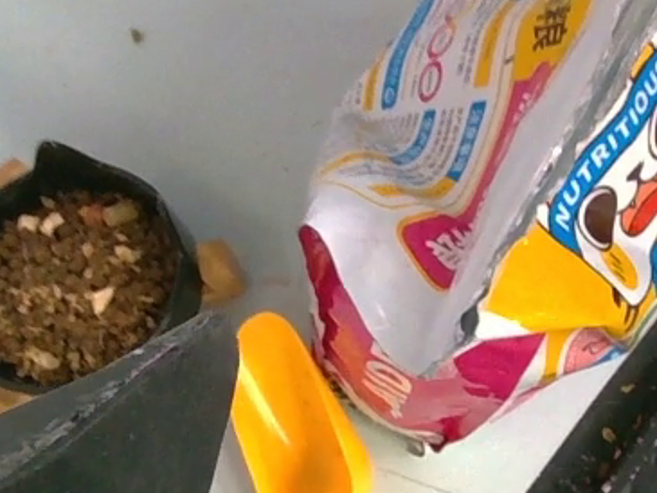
Question: Find the distance between the spot at <501, 191> and the camera.
Answer: 22.7 centimetres

Question: How far back from the lens is the spot at <490, 297>?
Answer: 22.6 centimetres

Question: how far between the spot at <101, 488> and the spot at <146, 402>
Answer: 1.5 centimetres

